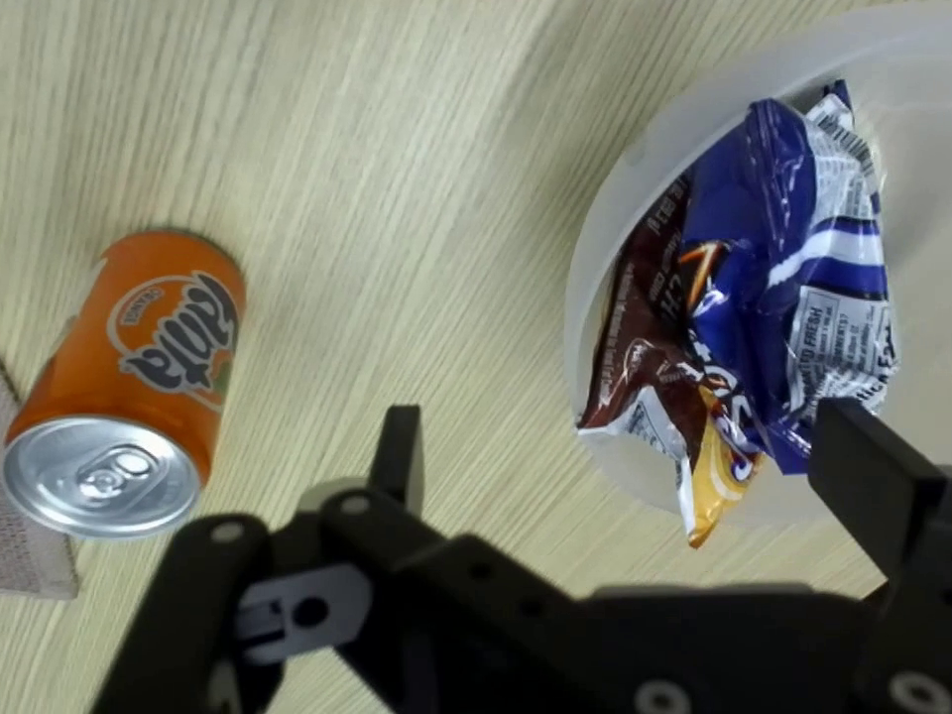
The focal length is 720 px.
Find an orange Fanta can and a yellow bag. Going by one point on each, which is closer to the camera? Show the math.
Orange Fanta can: at (147, 357), depth ≈ 21.9 cm
Yellow bag: at (719, 480), depth ≈ 26.4 cm
Depths: 21.9 < 26.4
Answer: orange Fanta can
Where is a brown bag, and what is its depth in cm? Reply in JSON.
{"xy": [645, 368], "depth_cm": 24.6}
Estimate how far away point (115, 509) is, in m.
0.219
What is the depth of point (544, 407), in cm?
36.3
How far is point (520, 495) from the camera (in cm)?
40.6
